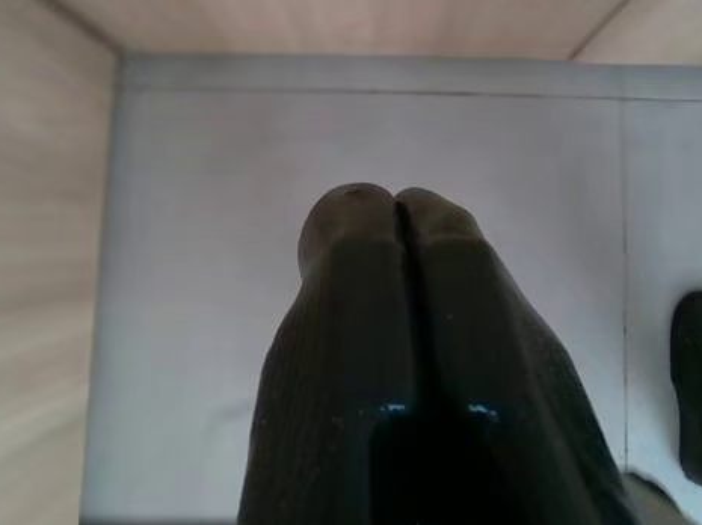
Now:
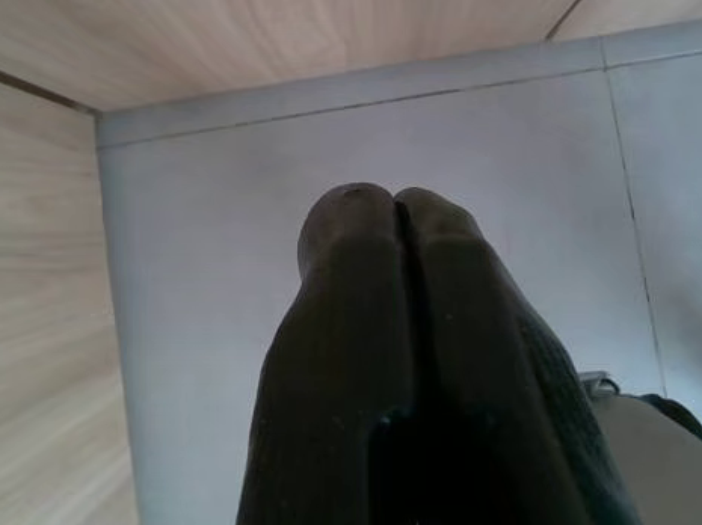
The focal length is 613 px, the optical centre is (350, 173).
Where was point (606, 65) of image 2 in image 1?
[624, 96]
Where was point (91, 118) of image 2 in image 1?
[113, 56]
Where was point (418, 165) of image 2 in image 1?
[423, 159]
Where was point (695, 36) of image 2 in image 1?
out of view
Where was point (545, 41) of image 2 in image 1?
[569, 62]
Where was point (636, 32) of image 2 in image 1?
[658, 70]
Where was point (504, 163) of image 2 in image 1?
[507, 174]
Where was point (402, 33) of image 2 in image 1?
[431, 23]
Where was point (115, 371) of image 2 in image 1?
[90, 305]
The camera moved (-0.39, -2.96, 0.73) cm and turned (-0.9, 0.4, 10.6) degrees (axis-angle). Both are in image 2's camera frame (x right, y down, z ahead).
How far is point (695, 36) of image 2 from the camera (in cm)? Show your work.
In image 1: out of view, so can't triangulate
Depth by eye: about 65.1 cm
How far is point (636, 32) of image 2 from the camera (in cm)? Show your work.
In image 1: (658, 70)
Lens distortion: small
With the camera's turn undone = (658, 70) rotated by (0.9, -0.4, -10.6) degrees = (629, 6)
Parallax in y = 6 - 32 = -26 px
Pixels from centre = 6 - 173 = -167 px
Depth = (focal length * move down - pixels from centre * move ahead) / parallax = (613 * (-2.96) - (-167) * 0.73) / (-26) = (-1814.48 - (-121.91)) / (-26) = -1692.57 / (-26) = 65.1 cm
